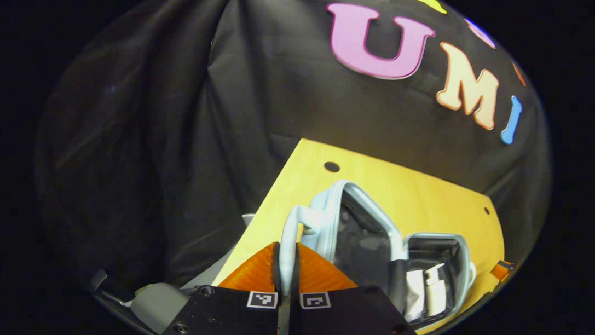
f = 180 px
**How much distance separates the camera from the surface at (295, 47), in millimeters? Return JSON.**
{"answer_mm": 455}

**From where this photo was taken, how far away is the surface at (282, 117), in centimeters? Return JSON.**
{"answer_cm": 67.2}

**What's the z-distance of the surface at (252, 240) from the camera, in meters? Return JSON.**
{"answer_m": 0.328}

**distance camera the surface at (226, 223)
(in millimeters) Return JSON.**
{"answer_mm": 842}

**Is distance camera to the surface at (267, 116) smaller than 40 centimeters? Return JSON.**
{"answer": false}

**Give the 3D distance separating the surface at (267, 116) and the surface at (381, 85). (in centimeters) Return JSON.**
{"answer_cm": 46.3}

